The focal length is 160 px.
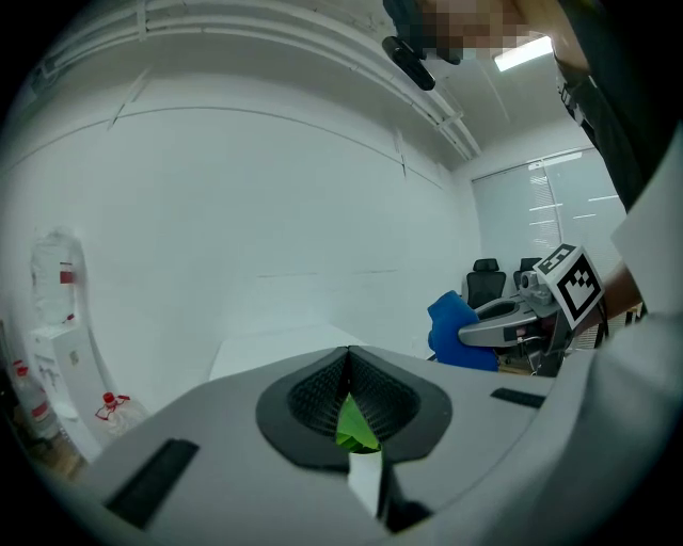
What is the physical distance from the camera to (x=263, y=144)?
2.464 ft

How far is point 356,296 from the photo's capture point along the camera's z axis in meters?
1.04

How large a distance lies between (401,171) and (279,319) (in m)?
1.60

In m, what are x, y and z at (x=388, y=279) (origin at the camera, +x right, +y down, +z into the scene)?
(0.351, 0.064, 1.184)

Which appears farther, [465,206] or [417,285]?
[465,206]

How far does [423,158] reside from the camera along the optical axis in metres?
1.57

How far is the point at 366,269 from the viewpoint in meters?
1.08

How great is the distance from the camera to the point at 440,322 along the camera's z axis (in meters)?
0.20

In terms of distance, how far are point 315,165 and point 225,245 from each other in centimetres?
72.0

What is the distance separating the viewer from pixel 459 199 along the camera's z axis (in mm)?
1872

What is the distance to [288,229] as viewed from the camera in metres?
0.83

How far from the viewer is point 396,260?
1.23 metres

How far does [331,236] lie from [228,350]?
79.2 centimetres

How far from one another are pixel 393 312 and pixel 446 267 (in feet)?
3.23

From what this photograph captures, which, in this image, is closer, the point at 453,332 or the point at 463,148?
the point at 453,332

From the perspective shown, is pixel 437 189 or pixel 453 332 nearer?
pixel 453 332

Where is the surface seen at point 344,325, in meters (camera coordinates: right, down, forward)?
(0.011, 0.344, 0.986)

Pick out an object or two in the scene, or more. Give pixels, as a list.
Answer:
- green leaf (354,423)
